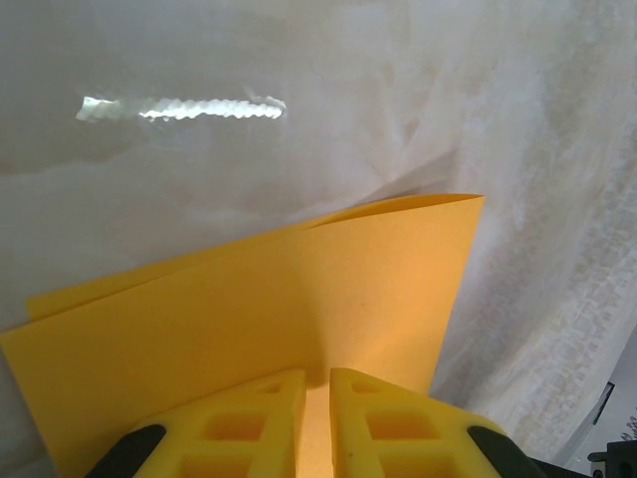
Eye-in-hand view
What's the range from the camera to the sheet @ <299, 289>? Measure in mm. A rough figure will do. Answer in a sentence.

The distance between the camera and the sheet @ <299, 289> comes out to 80 mm.

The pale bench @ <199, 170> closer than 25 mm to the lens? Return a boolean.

False

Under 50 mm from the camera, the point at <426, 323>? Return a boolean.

False

